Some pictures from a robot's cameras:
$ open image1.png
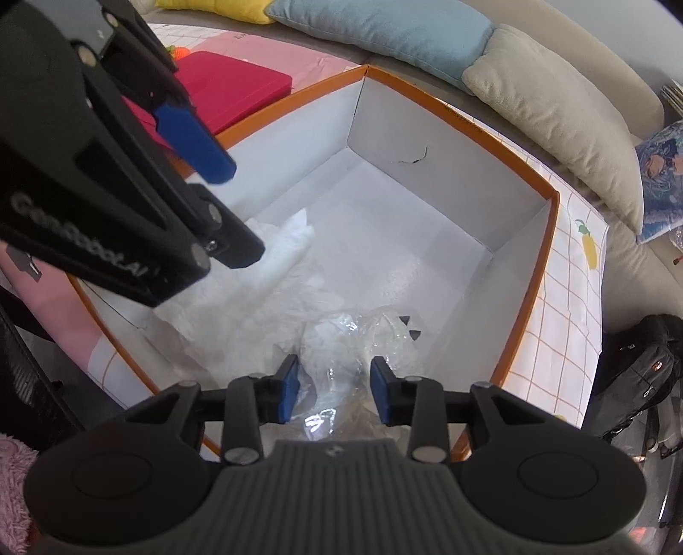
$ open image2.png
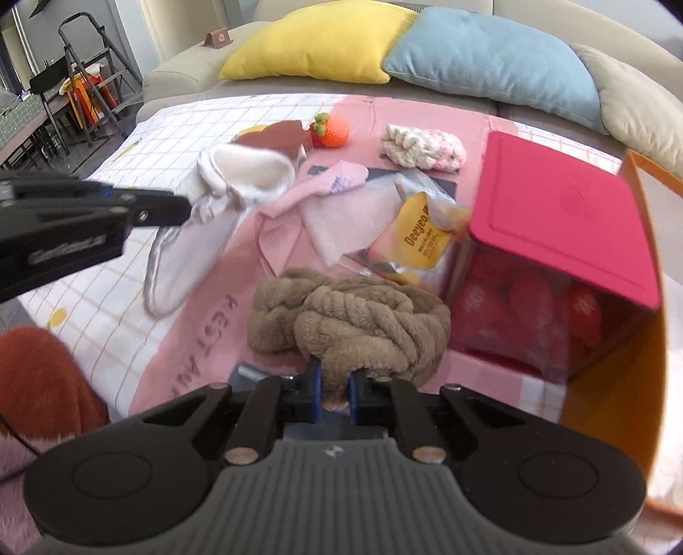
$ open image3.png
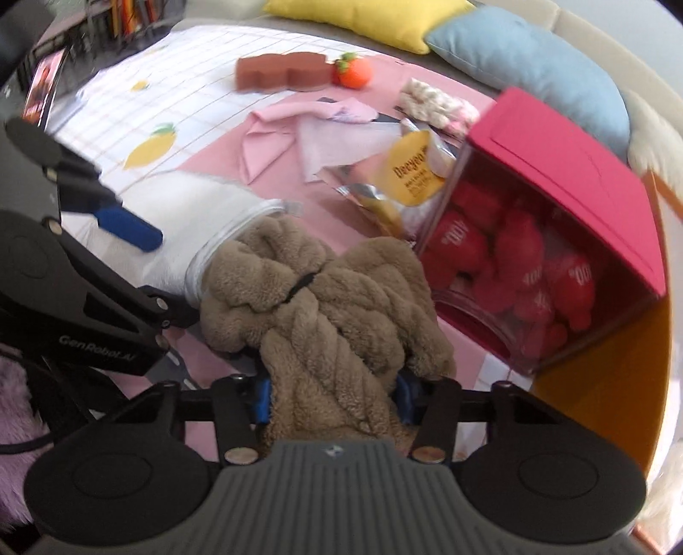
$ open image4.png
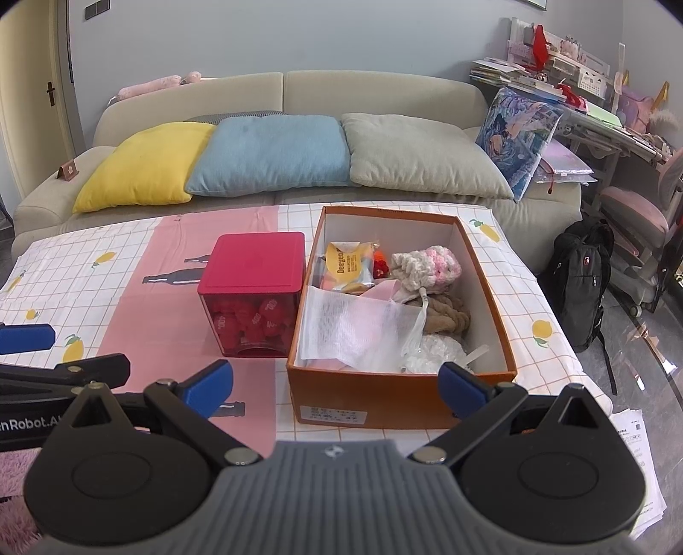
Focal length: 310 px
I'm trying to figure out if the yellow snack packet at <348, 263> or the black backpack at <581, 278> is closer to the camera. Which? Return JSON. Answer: {"estimate": "yellow snack packet"}
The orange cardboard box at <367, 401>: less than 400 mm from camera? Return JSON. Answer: {"estimate": true}
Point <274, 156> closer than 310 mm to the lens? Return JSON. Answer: {"estimate": false}
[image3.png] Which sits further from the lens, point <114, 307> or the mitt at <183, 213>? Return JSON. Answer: {"estimate": "mitt at <183, 213>"}
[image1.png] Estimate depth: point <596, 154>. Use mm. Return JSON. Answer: {"estimate_mm": 376}
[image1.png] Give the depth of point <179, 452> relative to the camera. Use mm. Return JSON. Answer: {"estimate_mm": 53}
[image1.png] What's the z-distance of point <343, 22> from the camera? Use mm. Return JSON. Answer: {"estimate_mm": 432}
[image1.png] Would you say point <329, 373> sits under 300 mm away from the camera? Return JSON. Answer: {"estimate": true}
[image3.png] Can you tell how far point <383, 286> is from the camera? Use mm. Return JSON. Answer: {"estimate_mm": 140}
